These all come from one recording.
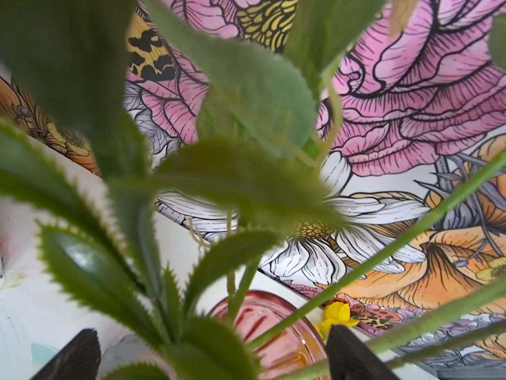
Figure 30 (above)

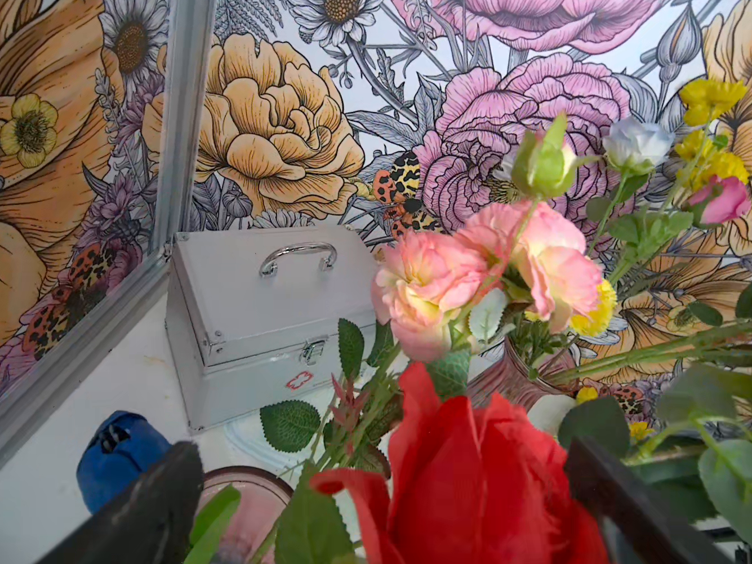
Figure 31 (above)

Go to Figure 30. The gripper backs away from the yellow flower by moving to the left.
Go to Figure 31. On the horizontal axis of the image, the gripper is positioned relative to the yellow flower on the right.
